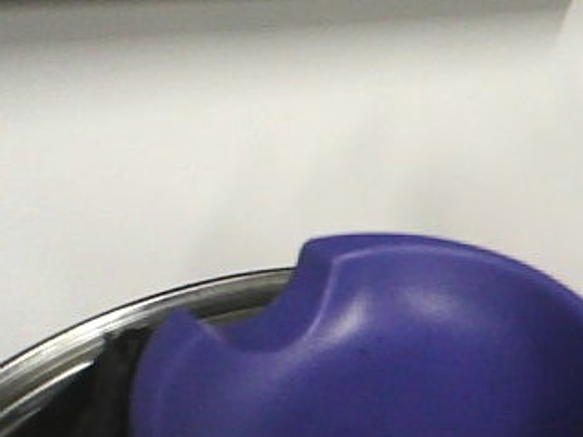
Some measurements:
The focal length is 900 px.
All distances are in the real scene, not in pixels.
spatial distance the point at (203, 89) to the point at (572, 79) - 25.1 cm
spatial distance the point at (458, 351) to the point at (525, 320) - 1.0 cm
spatial distance the point at (493, 59) to the point at (504, 263) - 43.4 cm
depth of the point at (54, 404) - 9.6 cm
the point at (504, 263) camera distance - 12.3 cm
